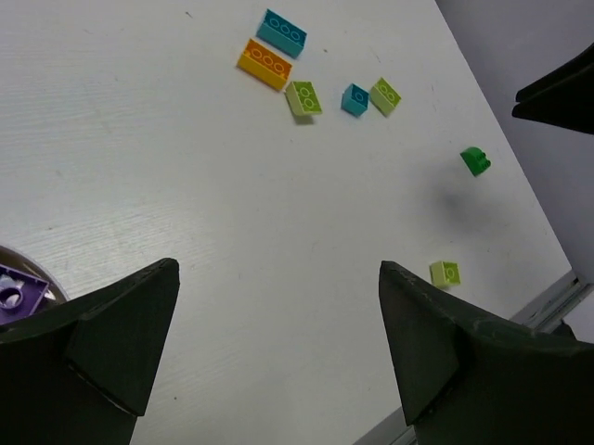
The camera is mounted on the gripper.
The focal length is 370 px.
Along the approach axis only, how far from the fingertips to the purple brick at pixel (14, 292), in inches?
About 1 inch.
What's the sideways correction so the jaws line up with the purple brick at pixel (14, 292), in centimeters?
Left by 16 centimeters.
